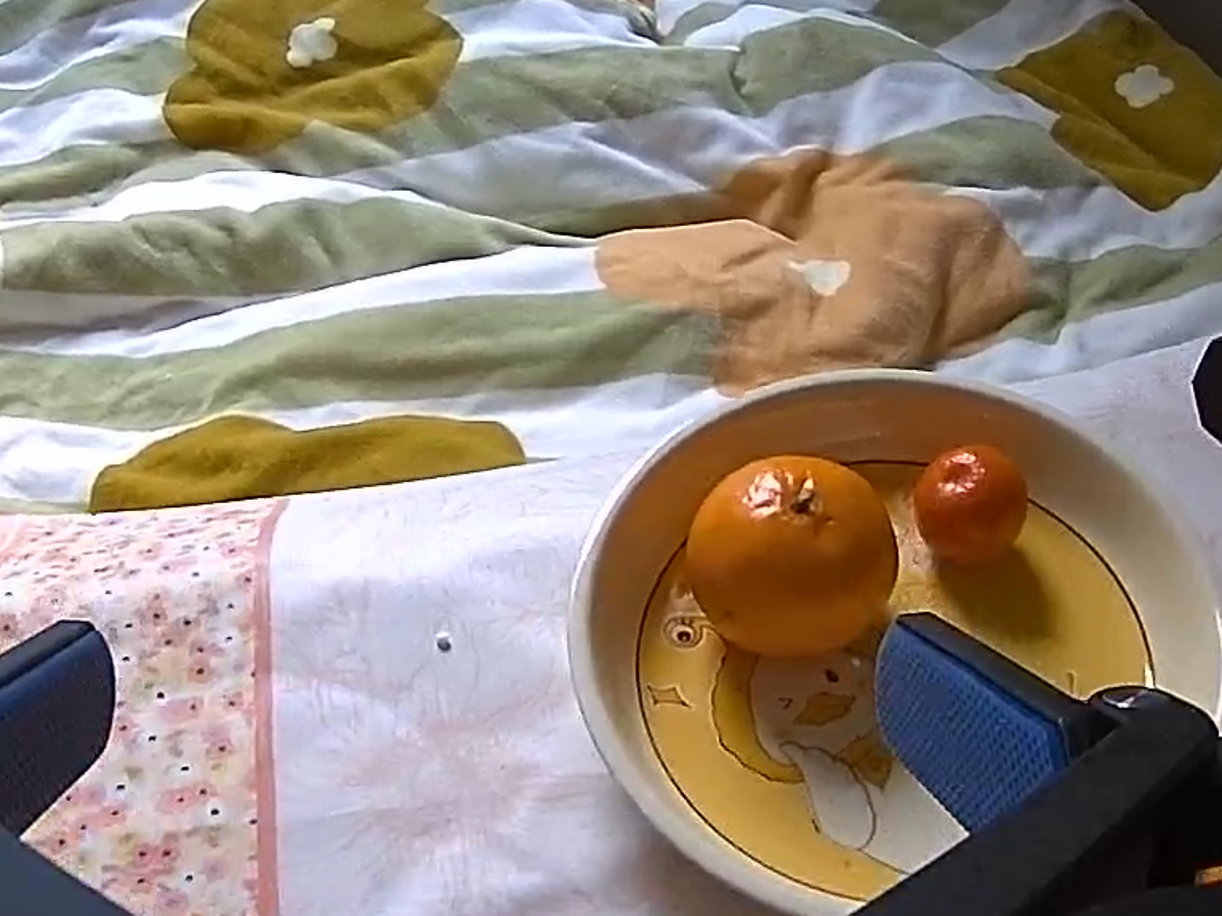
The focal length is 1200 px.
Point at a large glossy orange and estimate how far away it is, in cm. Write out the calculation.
Location: (795, 545)
Edges: (686, 555), (896, 555)
Apparent size = 896 − 686 = 210 px
Physical size ≈ 6.2 cm
Distance from the camera = focal length × physical size ÷ apparent size = 1200 × 6.2 ÷ 210 = 35.4 cm
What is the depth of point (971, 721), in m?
0.115
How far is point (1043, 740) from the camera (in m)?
0.101
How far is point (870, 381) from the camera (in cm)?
39.6
